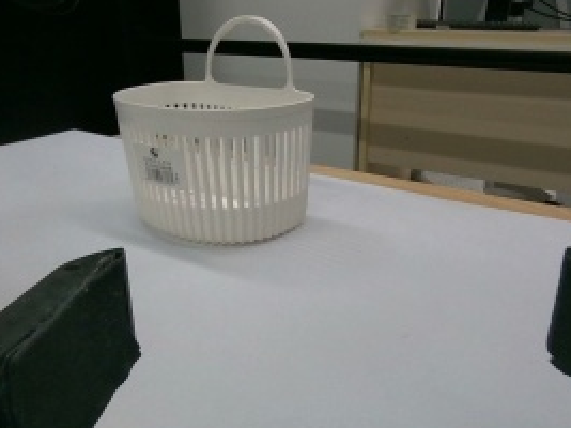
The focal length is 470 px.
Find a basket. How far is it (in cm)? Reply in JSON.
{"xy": [214, 135], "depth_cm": 30.6}
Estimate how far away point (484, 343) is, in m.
0.247
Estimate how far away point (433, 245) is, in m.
0.356
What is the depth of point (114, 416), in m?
0.200
